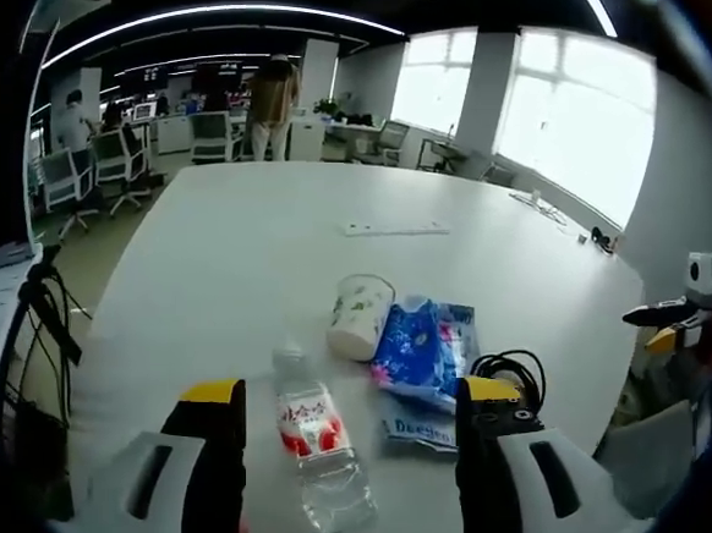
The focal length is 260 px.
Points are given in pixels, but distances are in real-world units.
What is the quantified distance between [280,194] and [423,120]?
376.1 centimetres

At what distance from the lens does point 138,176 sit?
6.531ft

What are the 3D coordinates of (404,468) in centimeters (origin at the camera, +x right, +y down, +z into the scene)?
(4.4, 18.0, 17.5)

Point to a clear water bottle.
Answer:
(317, 449)

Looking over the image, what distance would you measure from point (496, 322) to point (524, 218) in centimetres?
83.8

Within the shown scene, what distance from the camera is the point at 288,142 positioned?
2.682m

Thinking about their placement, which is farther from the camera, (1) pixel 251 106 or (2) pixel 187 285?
(1) pixel 251 106

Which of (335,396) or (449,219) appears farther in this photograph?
(449,219)

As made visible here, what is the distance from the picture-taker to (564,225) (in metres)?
1.111

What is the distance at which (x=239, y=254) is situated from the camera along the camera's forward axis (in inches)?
15.47

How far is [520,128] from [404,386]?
9.958ft

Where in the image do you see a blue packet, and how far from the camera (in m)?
(427, 351), 0.254 m

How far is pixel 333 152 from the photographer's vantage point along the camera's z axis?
14.568ft

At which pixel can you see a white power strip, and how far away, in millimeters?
(396,229), 564 millimeters

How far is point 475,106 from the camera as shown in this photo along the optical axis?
2.485m

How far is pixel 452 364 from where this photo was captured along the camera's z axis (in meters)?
0.262

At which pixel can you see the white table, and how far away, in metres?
(246, 246), 0.415 metres

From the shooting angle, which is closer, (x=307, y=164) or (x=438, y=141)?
(x=307, y=164)

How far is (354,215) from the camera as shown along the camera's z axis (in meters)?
0.586

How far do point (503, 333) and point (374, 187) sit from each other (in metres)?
0.607

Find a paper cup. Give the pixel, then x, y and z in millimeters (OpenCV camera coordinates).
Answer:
(359,317), at (3, 50, 250)

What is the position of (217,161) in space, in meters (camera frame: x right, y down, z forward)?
(-1.373, -1.042, 2.145)

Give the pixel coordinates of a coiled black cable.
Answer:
(513,367)
